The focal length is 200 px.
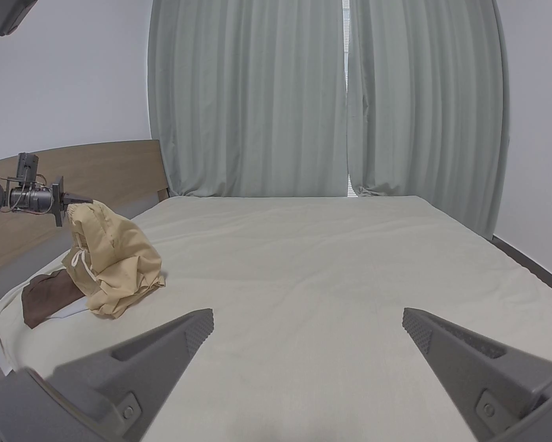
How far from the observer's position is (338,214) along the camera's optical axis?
1.060m

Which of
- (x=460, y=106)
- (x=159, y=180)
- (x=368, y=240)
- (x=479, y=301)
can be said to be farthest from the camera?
(x=159, y=180)

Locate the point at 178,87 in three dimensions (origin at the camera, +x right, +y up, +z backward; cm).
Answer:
(-76.2, 97.7, -130.3)

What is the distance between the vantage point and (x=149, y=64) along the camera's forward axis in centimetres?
124.8

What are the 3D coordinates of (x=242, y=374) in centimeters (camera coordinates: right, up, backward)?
(-6.8, -27.7, -32.7)

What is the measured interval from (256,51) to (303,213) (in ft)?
3.738

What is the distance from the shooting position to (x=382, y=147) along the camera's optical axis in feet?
3.961

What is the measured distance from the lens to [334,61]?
3.553ft

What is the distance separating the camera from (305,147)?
4.397ft

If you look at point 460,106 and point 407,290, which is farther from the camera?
point 460,106

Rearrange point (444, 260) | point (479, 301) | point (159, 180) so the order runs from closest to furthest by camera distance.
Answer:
point (479, 301) → point (444, 260) → point (159, 180)

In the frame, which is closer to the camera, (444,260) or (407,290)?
(407,290)

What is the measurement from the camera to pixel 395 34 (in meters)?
0.884

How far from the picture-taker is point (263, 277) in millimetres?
599

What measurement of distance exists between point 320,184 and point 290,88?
70.2cm

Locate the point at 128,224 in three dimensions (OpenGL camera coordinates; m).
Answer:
(-0.408, -0.013, -0.511)

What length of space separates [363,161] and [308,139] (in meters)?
0.416

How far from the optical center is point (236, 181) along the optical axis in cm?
154.8

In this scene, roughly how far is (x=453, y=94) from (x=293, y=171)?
51.06 inches

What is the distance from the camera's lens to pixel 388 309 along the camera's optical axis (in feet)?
1.365

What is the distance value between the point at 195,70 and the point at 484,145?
2.241m

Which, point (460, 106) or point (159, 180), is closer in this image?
point (460, 106)

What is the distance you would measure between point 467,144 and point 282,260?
1.553 meters
